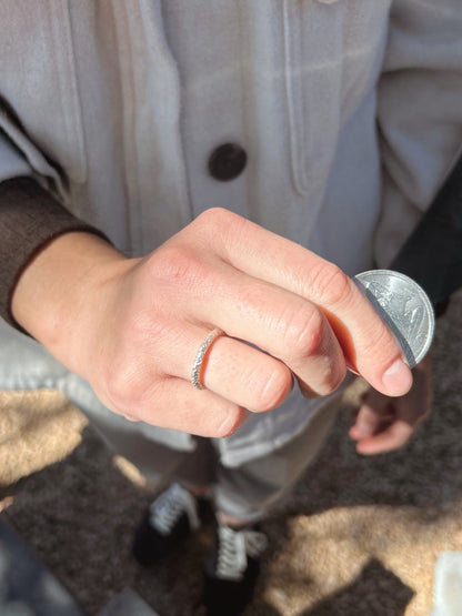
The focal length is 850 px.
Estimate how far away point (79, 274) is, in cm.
25.0
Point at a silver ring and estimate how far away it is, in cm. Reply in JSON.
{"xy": [201, 357], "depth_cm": 22.6}
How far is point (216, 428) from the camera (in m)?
0.235
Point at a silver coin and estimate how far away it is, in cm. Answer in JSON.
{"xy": [401, 310], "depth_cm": 26.3}
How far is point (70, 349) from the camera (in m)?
0.250
